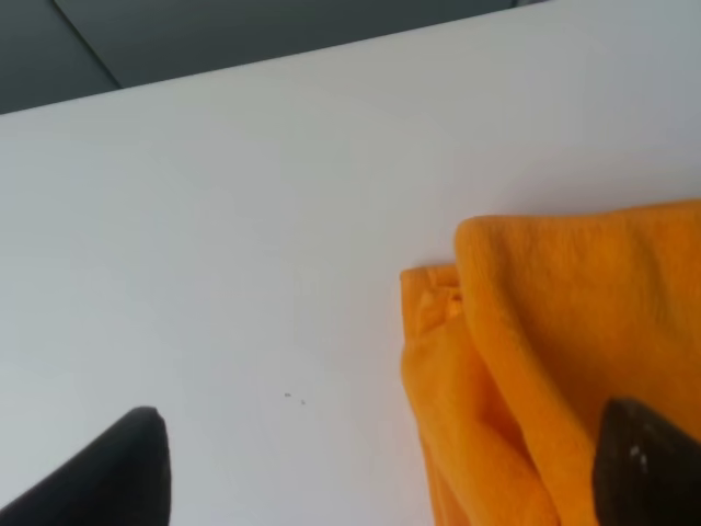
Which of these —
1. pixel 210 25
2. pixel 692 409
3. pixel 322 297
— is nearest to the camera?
pixel 692 409

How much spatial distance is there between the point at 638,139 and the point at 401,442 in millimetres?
203

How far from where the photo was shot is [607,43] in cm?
36.8

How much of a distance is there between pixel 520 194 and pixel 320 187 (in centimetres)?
10.7

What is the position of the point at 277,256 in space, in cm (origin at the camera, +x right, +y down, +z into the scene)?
(-3.8, -0.2, 35.1)

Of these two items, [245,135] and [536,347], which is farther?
[245,135]

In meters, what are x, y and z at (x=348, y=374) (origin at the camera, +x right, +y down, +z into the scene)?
(0.000, 0.058, 0.342)

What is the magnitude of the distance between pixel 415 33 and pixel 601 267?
165mm

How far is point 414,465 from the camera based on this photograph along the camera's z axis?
1.102 ft

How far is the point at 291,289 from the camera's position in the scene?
348 mm

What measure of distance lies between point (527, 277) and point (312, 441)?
135mm

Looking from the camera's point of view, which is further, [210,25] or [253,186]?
[210,25]

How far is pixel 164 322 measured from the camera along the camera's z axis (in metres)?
0.344

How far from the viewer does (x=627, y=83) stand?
364mm

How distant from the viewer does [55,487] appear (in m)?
0.083

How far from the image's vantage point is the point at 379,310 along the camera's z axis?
1.140 ft

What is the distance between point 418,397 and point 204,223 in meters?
0.144

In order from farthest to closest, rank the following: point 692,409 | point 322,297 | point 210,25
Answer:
point 210,25
point 322,297
point 692,409

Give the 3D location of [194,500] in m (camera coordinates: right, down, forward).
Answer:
(-0.076, 0.118, 0.331)

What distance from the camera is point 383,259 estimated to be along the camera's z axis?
351 millimetres

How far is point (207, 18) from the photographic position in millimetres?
502

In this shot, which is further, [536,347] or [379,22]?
[379,22]

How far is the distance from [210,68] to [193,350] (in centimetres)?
30.8
